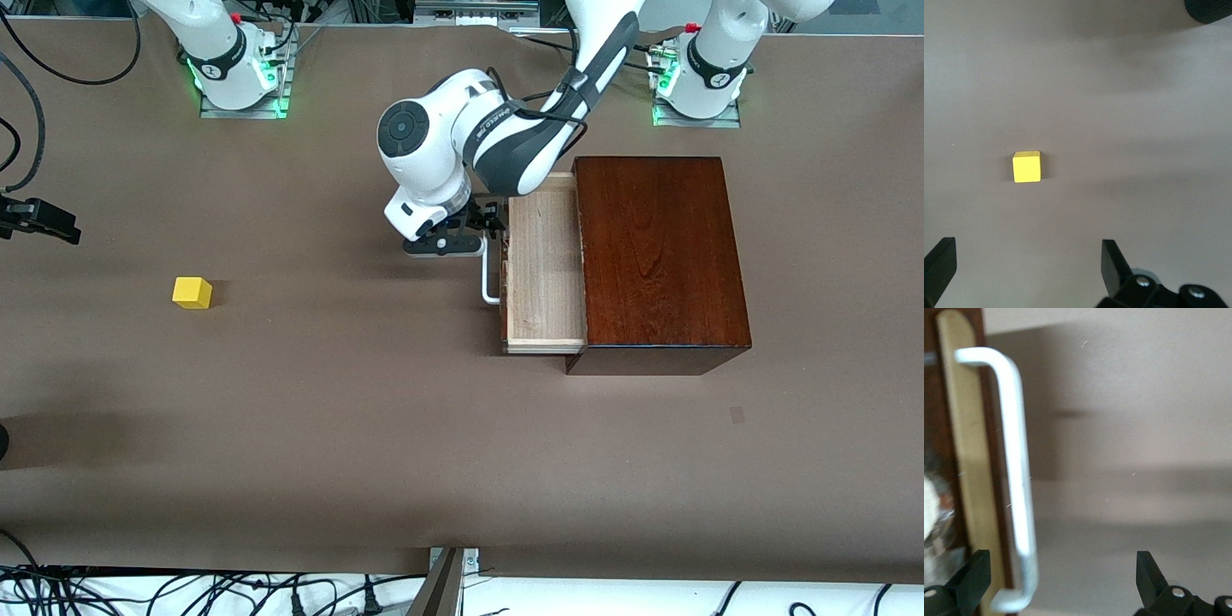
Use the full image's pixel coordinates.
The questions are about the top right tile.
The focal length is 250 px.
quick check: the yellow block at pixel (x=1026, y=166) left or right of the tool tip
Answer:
Left
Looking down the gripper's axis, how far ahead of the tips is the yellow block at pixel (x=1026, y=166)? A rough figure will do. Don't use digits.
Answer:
Thirty centimetres
